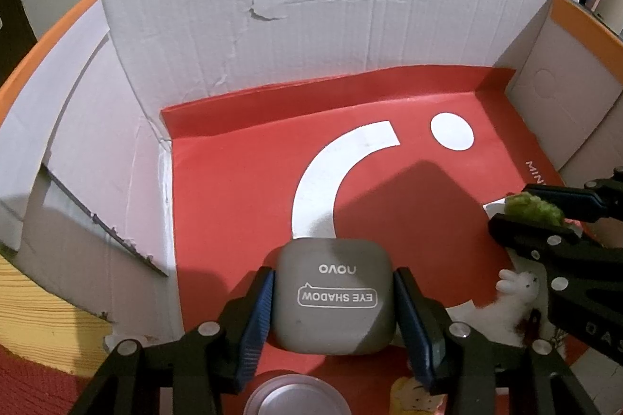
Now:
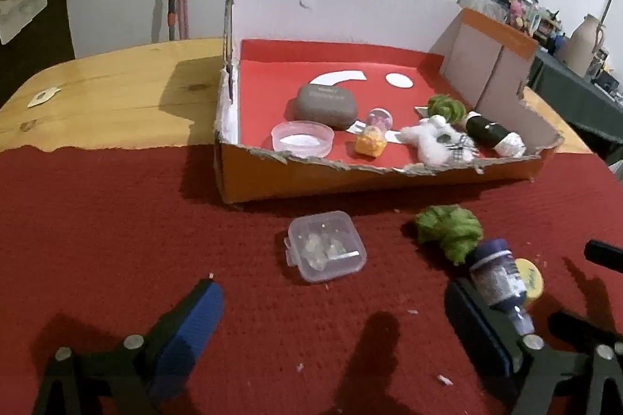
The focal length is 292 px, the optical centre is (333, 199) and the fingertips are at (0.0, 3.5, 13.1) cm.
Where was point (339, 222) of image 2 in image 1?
out of view
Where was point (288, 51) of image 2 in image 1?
[252, 109]
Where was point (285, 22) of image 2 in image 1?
[230, 55]
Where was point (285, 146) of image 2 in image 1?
out of view
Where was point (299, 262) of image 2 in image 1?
out of view
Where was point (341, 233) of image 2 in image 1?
out of view
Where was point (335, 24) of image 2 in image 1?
[332, 36]
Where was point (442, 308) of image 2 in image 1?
out of view
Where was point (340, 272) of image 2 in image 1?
out of view
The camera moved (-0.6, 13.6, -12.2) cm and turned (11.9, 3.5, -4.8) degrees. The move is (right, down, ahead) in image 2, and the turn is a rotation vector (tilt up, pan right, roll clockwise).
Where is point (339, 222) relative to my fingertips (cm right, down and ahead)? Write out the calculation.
In image 1: out of view, so can't triangulate
Depth by eye: about 15.0 cm
Right of the camera = (x - centre x) * depth / focal length = (339 - 333) * 15.0 / 292 = 0.3 cm
Down from the camera = (y - centre y) * depth / focal length = (222 - 199) * 15.0 / 292 = 1.2 cm
Offset = (right, down, depth) - fingertips = (0.3, 1.2, 15.0) - (0.0, 3.5, 13.1) = (0.3, -2.3, 1.9) cm
Between the fingers? no
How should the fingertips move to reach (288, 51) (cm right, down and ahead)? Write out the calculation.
In image 1: (252, 109)
Lens distortion: too large to triangulate
Depth by eye: about 28.2 cm
Right of the camera: about -4.8 cm
Down from the camera: about -15.9 cm
Offset = (right, down, depth) - fingertips = (-4.8, -15.9, 28.2) - (0.0, 3.5, 13.1) = (-4.8, -19.4, 15.1) cm
Between the fingers? no
